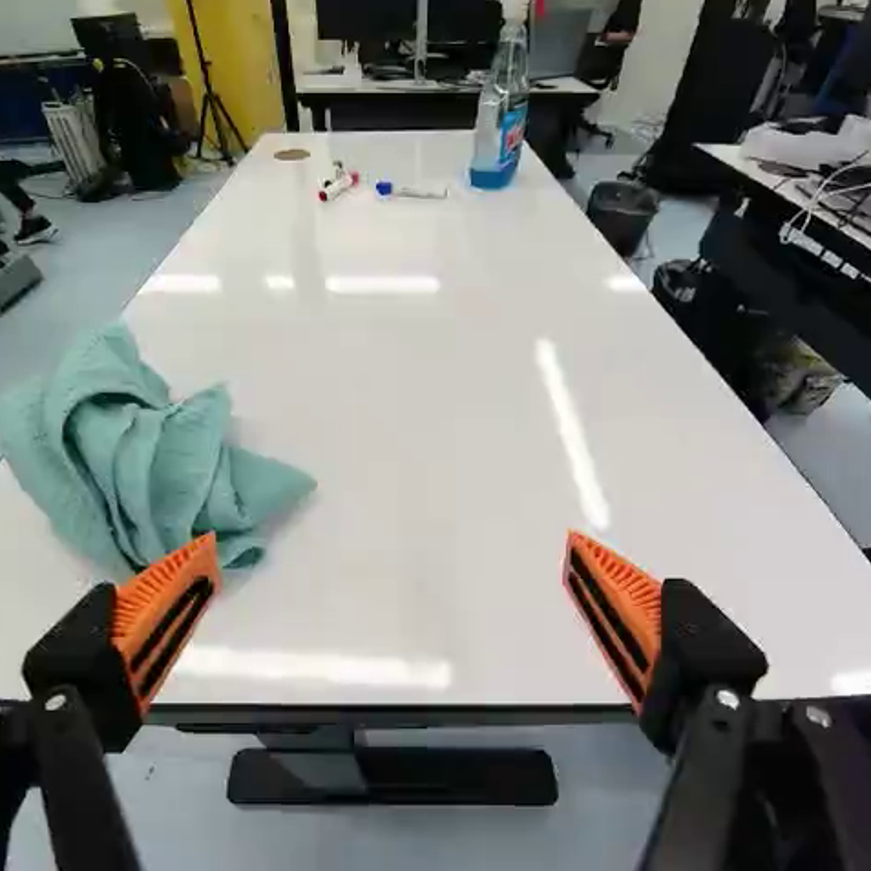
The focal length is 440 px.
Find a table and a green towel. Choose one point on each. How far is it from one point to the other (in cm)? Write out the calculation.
Table: pixel (389, 378), depth ≈ 38.6 cm
Green towel: pixel (132, 451), depth ≈ 23.8 cm
Gap in the image plane ≈ 15.6 cm
Depth gap = 38.6 − 23.8 = 14.8 cm
Distance = √(gap in the image plane² + depth gap²) = √(15.6² + 14.8²) = 21.5 cm
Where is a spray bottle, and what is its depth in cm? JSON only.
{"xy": [499, 125], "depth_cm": 68.9}
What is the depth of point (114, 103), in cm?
272.3
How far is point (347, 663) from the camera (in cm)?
22.0
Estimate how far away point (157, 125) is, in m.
2.912
